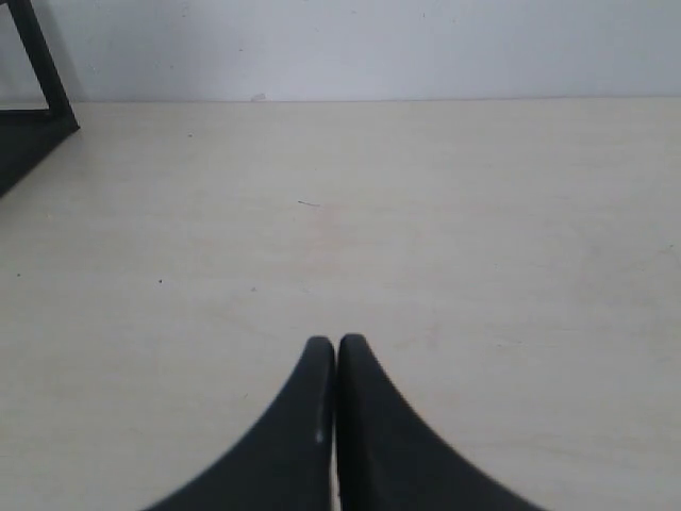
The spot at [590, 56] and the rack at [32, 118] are 67 centimetres apart.
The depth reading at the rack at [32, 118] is 64 centimetres.
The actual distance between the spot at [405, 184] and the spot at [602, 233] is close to 17 centimetres.
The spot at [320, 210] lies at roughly 48 centimetres from the camera.
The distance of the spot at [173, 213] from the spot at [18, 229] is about 14 centimetres.
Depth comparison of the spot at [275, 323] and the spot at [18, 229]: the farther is the spot at [18, 229].
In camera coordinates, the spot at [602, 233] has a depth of 42 centimetres.
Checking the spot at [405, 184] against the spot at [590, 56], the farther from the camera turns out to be the spot at [590, 56].
